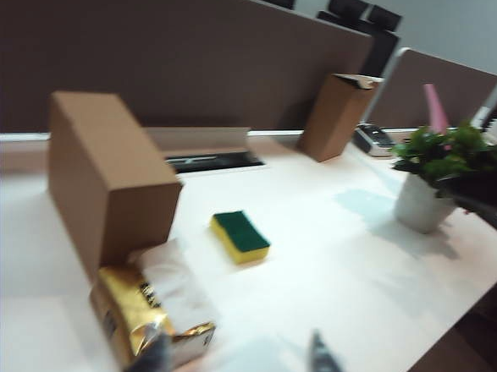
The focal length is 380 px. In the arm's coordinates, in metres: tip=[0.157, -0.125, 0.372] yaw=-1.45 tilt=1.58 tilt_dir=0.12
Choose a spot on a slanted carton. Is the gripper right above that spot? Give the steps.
Slanted carton: at (114, 188)
Spot straight below the gripper: below the image
Offset right in the image: about -0.130 m
Offset up in the image: about 0.313 m
Image right, in the arm's axes = (cos(yaw), sin(yaw)) = (cos(-1.45), sin(-1.45)) = (0.121, -0.993)
Image up, in the arm's axes = (-sin(yaw), cos(yaw)) = (0.993, 0.121)
Move = offset right * image right + offset up * image up = -0.130 * (0.121, -0.993) + 0.313 * (0.993, 0.121) = (0.295, 0.167) m
Goal = tip + move = (0.157, -0.125) + (0.295, 0.167) = (0.452, 0.042) m
Length of the move = sqrt(0.295^2 + 0.167^2) = 0.339 m
Lined up (within 0.02 m)? 0.339 >= 0.02, so no
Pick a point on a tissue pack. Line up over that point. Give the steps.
Tissue pack: at (133, 316)
Spot straight below the gripper: below the image
Offset right in the image: about -0.075 m
Offset up in the image: about 0.254 m
Image right, in the arm's axes = (cos(yaw), sin(yaw)) = (cos(-1.45), sin(-1.45)) = (0.121, -0.993)
Image up, in the arm's axes = (-sin(yaw), cos(yaw)) = (0.993, 0.121)
Move = offset right * image right + offset up * image up = -0.075 * (0.121, -0.993) + 0.254 * (0.993, 0.121) = (0.243, 0.105) m
Goal = tip + move = (0.157, -0.125) + (0.243, 0.105) = (0.400, -0.020) m
Length of the move = sqrt(0.243^2 + 0.105^2) = 0.265 m
Lined up to begin with (within 0.02 m)? 0.265 >= 0.02, so no
